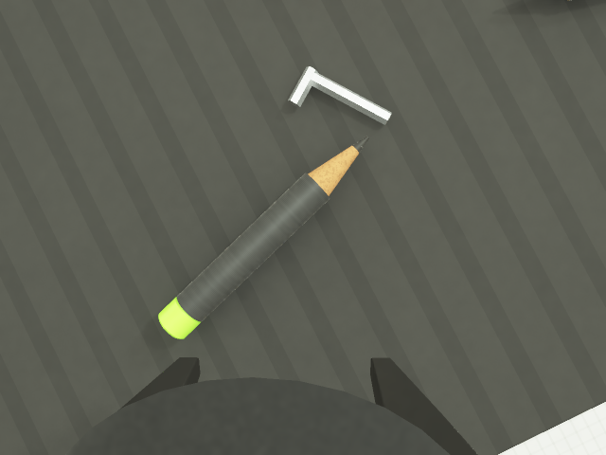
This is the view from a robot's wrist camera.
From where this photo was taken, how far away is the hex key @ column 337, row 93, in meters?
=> 0.198 metres
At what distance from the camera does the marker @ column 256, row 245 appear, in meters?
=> 0.188 metres
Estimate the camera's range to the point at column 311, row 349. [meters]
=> 0.202 metres
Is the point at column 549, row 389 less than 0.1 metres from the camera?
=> no
